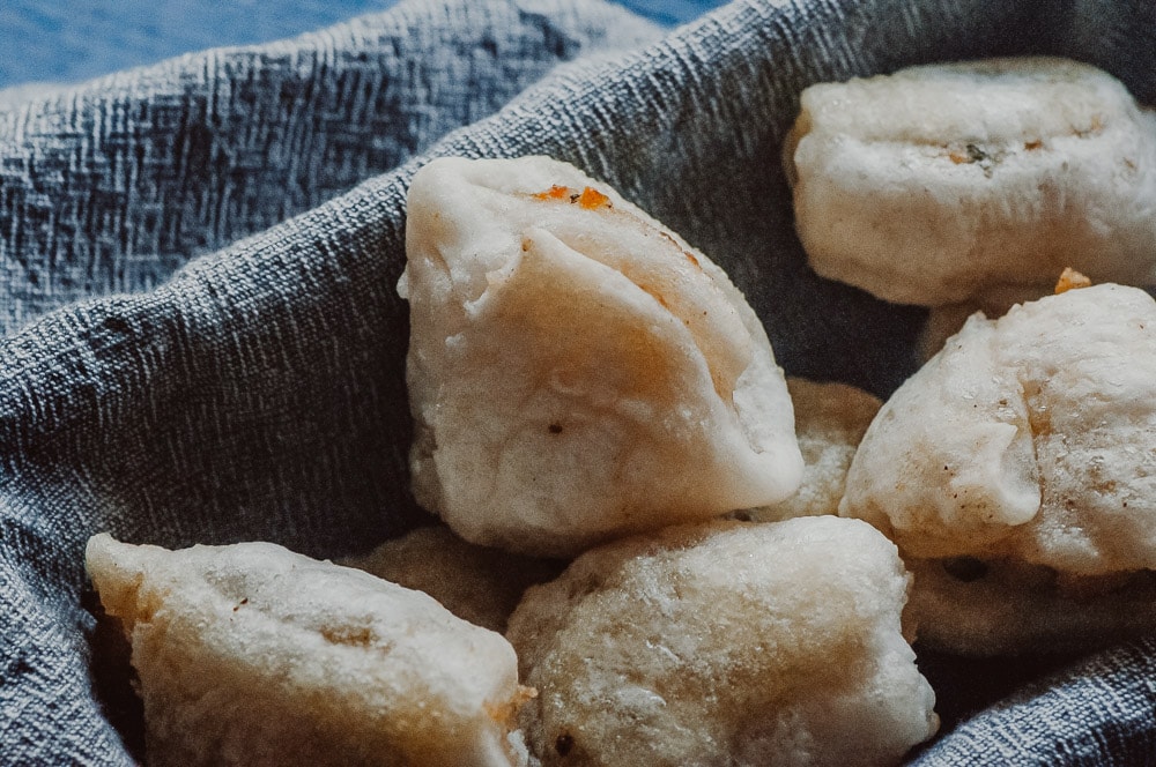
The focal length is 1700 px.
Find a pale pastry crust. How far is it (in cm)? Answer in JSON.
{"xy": [579, 365], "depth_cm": 24.1}
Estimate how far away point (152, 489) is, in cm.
26.4
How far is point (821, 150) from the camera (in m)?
0.279
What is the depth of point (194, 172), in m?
0.305
